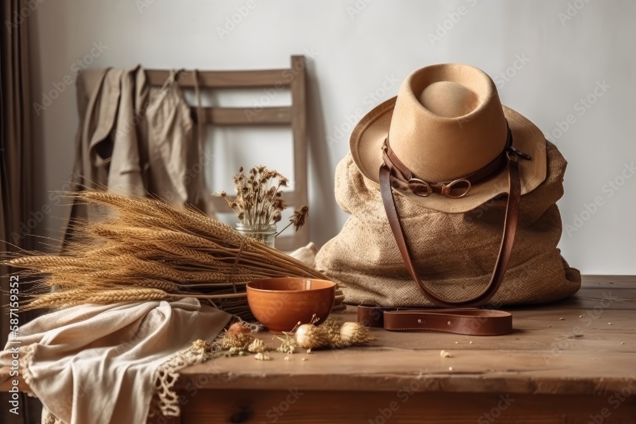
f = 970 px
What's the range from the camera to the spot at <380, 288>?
172 centimeters.

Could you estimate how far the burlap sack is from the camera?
Around 167 centimeters.

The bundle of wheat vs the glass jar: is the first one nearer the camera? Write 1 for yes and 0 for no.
1

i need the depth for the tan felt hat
The camera is 164 centimeters from the tan felt hat.

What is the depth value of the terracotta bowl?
It's about 148 centimeters away.

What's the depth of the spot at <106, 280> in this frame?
That's 147 centimeters.

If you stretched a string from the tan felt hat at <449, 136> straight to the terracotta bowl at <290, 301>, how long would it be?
Approximately 41 centimeters.

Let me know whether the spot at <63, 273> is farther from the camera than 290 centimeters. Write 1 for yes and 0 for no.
0

